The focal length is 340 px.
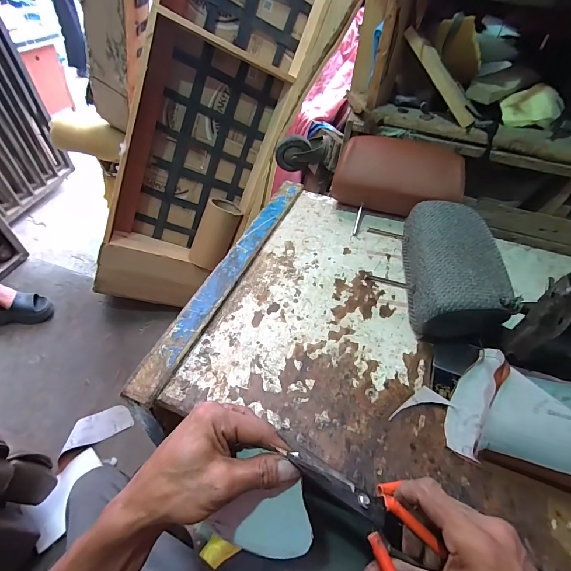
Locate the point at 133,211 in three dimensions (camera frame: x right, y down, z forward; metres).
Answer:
(-0.549, -0.267, 1.219)

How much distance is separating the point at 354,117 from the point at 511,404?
0.634 m

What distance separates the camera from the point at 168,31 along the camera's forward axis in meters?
0.990

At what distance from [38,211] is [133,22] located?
1.410 metres

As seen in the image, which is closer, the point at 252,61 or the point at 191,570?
the point at 191,570

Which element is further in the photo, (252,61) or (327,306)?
(252,61)

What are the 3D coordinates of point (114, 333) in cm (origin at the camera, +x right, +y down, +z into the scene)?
(-67.2, 18.7, 132.5)

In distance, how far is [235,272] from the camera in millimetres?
619

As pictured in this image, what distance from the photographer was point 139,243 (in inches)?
48.79

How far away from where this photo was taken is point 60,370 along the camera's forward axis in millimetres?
1201

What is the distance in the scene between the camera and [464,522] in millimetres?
247

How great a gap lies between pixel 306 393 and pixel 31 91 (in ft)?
7.706

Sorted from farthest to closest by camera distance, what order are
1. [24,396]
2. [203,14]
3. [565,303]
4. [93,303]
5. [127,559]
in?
[93,303] > [24,396] > [203,14] > [565,303] > [127,559]

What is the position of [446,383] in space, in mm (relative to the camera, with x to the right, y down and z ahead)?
(236, 143, 495)

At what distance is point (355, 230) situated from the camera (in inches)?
28.16

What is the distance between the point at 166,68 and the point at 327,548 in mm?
1269

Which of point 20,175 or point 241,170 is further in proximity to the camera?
point 20,175

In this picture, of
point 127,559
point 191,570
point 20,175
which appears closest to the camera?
point 127,559

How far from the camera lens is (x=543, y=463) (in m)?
0.382

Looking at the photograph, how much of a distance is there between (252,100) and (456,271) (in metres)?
0.953

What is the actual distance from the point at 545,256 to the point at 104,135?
1524 mm

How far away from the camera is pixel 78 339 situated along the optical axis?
4.225ft

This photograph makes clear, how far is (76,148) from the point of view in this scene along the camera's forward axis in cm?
140.0
